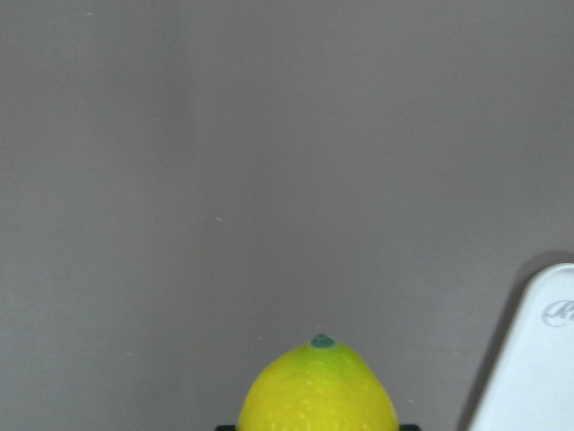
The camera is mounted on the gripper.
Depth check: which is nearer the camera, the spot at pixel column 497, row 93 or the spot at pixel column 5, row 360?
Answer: The spot at pixel column 497, row 93
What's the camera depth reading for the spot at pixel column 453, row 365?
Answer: 382mm
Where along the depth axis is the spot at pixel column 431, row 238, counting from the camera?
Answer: 355mm
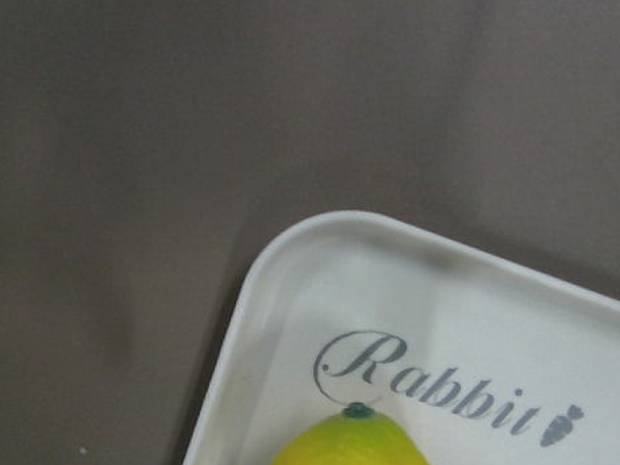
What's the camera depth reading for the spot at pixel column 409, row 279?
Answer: 202mm
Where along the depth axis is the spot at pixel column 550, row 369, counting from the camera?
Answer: 204mm
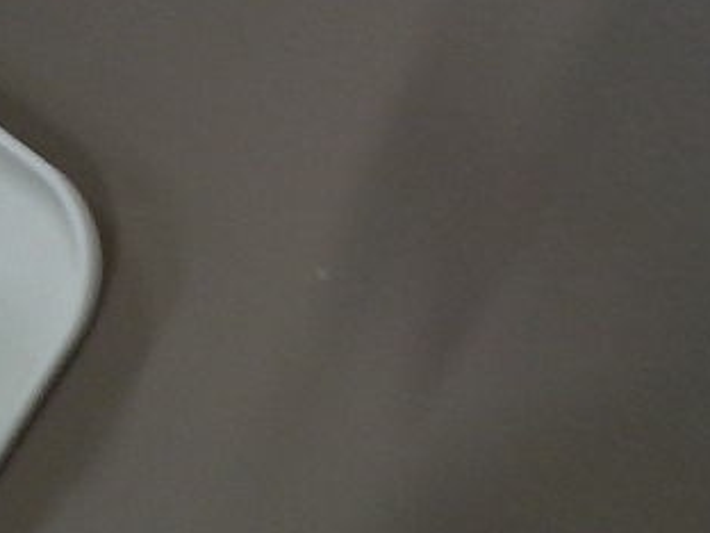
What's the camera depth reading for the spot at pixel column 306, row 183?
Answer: 282mm
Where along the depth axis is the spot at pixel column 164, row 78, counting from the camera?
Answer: 297mm
